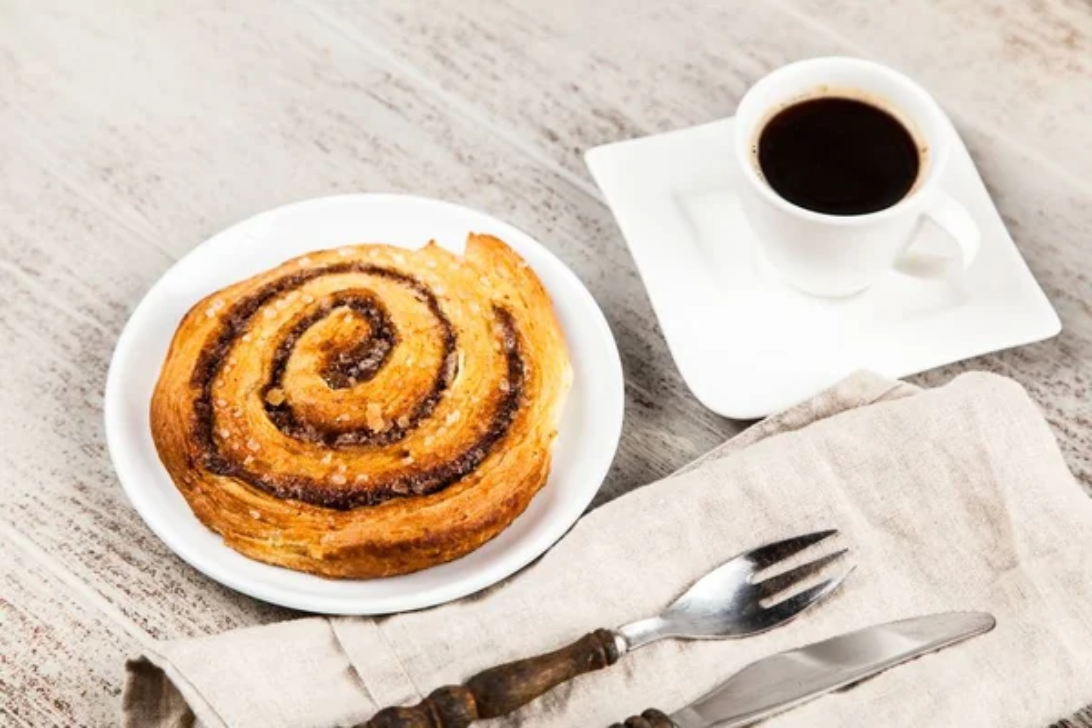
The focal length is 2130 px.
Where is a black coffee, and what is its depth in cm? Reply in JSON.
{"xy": [838, 157], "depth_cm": 71.8}
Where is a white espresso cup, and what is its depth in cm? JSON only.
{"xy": [849, 235], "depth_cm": 69.9}
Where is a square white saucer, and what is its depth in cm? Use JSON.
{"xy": [776, 319], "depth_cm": 73.7}
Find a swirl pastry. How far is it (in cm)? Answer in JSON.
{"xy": [366, 406], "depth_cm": 67.5}
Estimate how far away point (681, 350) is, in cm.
72.0
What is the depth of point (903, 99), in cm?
72.0
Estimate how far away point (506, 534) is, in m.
0.676
